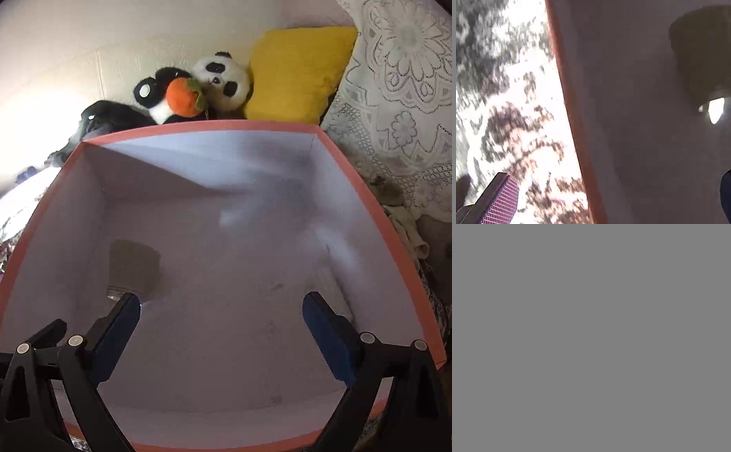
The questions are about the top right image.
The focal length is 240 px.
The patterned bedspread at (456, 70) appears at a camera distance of 27 cm.
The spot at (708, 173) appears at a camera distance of 18 cm.
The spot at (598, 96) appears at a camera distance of 22 cm.
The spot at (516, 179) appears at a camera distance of 21 cm.
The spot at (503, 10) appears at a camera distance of 28 cm.
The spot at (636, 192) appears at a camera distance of 19 cm.
